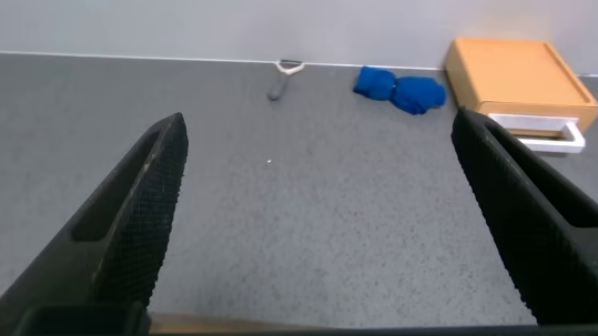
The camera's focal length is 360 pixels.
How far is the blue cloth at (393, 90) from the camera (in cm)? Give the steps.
True size ≈ 17.1 cm
Opposite edges: (356, 84), (444, 100)
Size in pixels = √((444 − 356)² + (100 − 84)²) = 89 px
Distance = focal length × true size / size in pixels = 360 × 17.1 / 89 = 69.2 cm
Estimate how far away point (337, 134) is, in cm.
66.2
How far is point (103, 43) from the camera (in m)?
0.845
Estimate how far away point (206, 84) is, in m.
0.780
